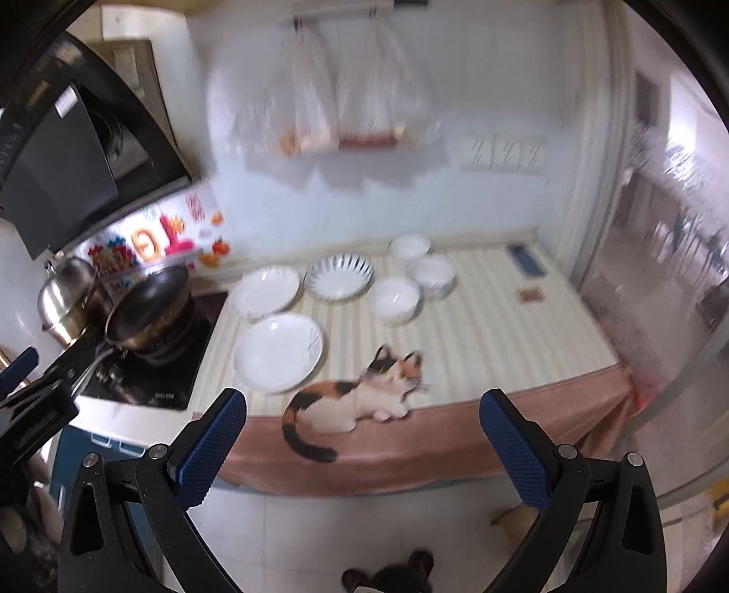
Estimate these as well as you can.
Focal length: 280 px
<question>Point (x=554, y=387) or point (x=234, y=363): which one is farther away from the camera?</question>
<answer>point (x=234, y=363)</answer>
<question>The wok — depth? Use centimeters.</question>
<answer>63.5 cm</answer>
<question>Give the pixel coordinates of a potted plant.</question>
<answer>The camera can't see the potted plant from here.</answer>
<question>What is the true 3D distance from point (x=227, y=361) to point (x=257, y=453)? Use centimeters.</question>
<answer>24.1 cm</answer>
